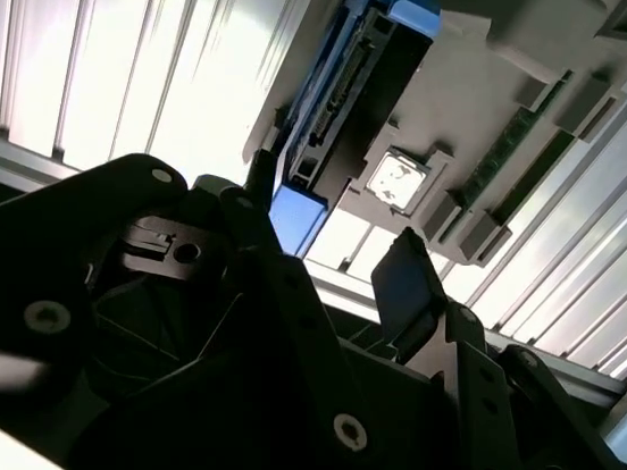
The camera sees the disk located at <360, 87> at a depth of 15.8 cm.
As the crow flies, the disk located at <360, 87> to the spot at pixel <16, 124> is 28.1 cm.
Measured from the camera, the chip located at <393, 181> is 32.6 cm away.
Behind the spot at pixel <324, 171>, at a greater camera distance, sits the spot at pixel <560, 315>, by 23.9 cm.
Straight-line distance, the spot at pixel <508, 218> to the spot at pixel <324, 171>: 21.4 cm.
